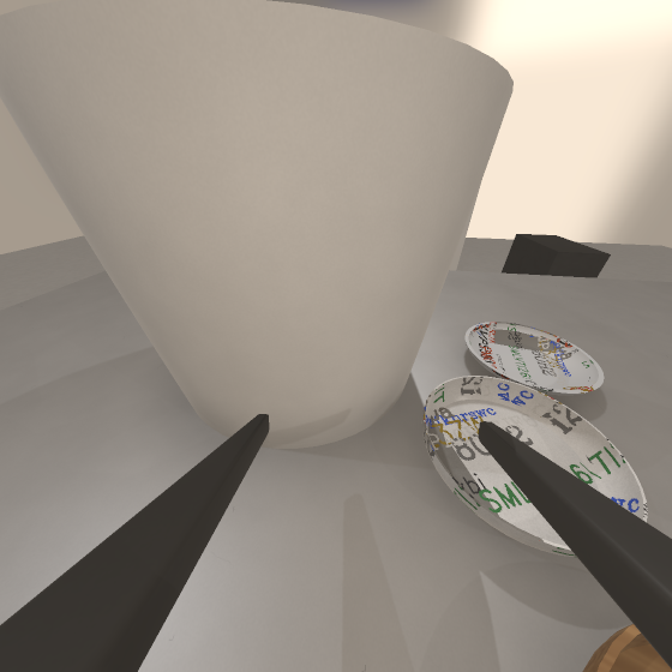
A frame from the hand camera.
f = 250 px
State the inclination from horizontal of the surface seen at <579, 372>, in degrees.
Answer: 38 degrees.
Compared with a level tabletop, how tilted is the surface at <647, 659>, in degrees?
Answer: 0 degrees.
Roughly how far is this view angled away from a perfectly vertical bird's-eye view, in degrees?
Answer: 57 degrees.
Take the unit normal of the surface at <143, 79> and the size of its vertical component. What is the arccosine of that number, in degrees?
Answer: 86 degrees.
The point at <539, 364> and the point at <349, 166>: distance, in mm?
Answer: 233 millimetres.
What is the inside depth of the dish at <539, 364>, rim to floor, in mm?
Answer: 12 millimetres.
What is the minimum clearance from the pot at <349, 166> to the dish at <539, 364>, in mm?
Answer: 47 millimetres.
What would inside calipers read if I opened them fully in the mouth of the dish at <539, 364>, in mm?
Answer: 89 millimetres.
